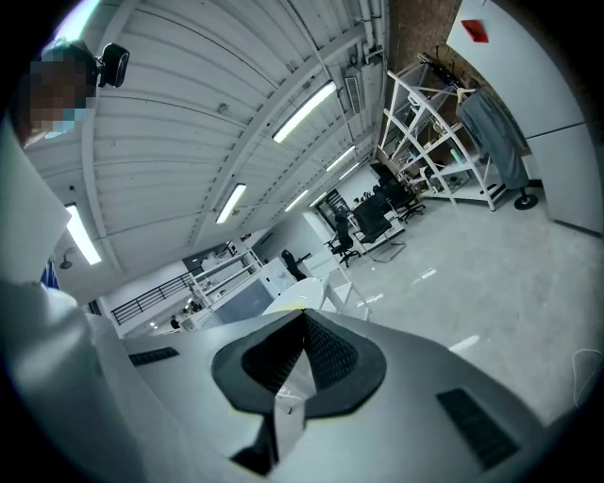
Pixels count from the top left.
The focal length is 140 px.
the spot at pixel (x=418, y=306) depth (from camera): 93.3 cm
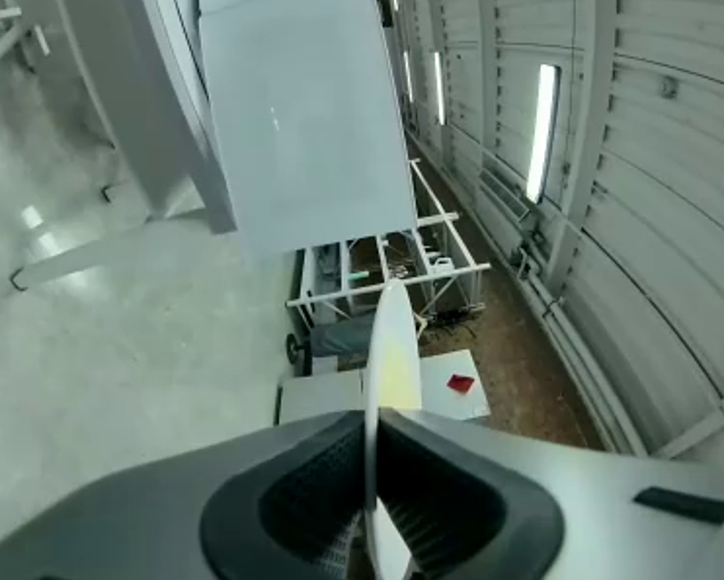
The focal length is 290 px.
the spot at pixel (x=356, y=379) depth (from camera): 210.1 cm
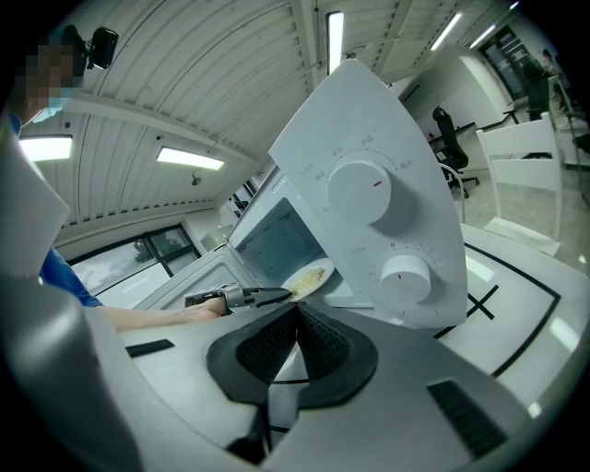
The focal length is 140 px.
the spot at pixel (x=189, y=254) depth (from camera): 264.8 cm
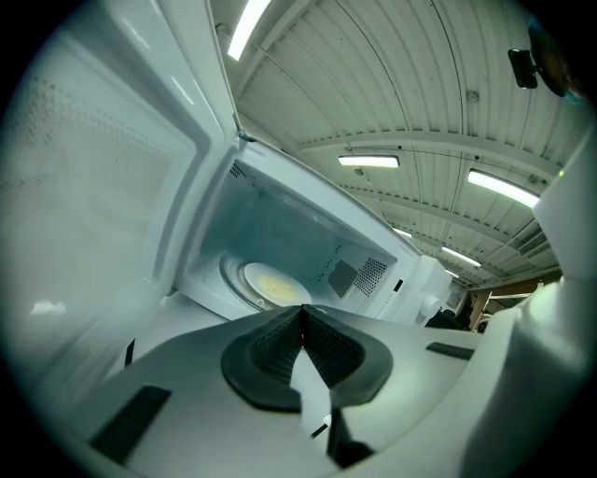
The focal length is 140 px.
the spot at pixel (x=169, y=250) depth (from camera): 11.9 cm
